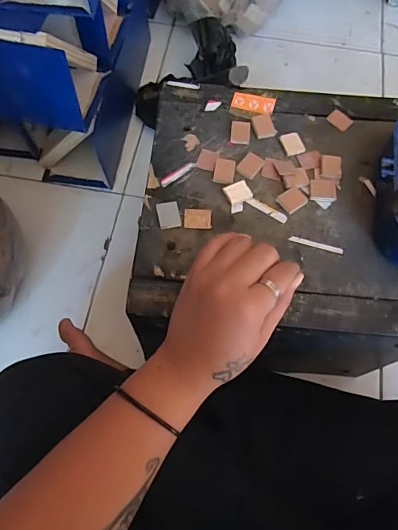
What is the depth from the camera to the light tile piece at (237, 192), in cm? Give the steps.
Edge pixels: (227, 197), (250, 188)
Actual size parallel to the image plane ≈ 2.4 cm
Apparent size = √((250 − 227)² + (197 − 188)²) = 25 px
Focal length ≈ 410 px
Depth = focal length × actual size ÷ apparent size = 410 × 2.4 ÷ 25 = 39.4 cm
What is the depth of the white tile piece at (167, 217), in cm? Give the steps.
Edge pixels: (166, 202), (171, 228)
Actual size parallel to the image plane ≈ 2.6 cm
Apparent size = √((171 − 166)² + (228 − 202)²) = 26 px
Depth = focal length × actual size ÷ apparent size = 410 × 2.6 ÷ 26 = 41.0 cm
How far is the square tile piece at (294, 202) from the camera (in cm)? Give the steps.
Edge pixels: (281, 207), (303, 192)
Actual size parallel to the image plane ≈ 2.6 cm
Apparent size = √((303 − 281)² + (207 − 192)²) = 27 px
Depth = focal length × actual size ÷ apparent size = 410 × 2.6 ÷ 27 = 39.5 cm
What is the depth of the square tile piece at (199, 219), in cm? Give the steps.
Edge pixels: (183, 219), (211, 219)
Actual size parallel to the image plane ≈ 2.7 cm
Apparent size = 211 − 183 = 28 px
Depth = focal length × actual size ÷ apparent size = 410 × 2.7 ÷ 28 = 39.5 cm
